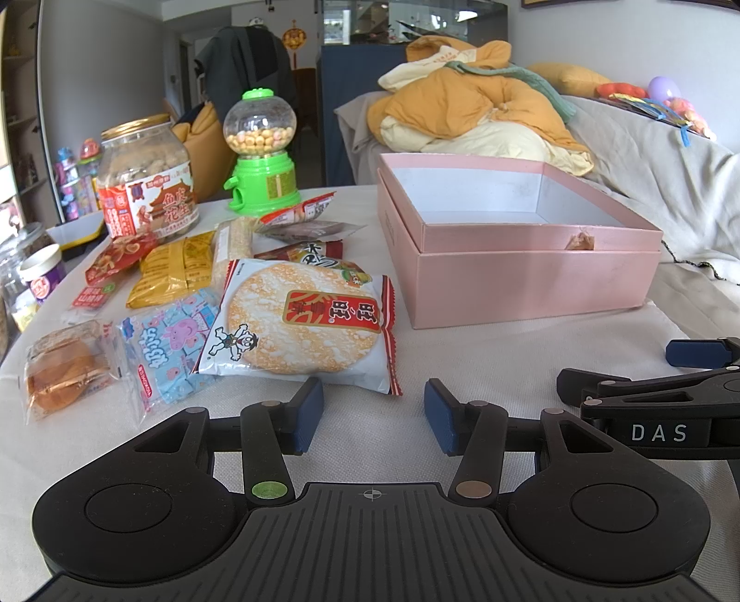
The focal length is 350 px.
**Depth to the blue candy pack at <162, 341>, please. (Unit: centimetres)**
17.2 cm or so.

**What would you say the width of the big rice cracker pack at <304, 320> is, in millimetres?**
That'd be about 92 mm.

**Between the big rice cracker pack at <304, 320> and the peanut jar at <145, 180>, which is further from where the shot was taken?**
The peanut jar, it's more distant.

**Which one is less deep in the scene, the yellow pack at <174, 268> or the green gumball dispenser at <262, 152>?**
I'd say the yellow pack.

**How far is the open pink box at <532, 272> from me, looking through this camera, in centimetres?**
About 19.3 cm from the camera.

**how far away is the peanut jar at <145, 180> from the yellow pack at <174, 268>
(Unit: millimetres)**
That's roughly 133 mm.

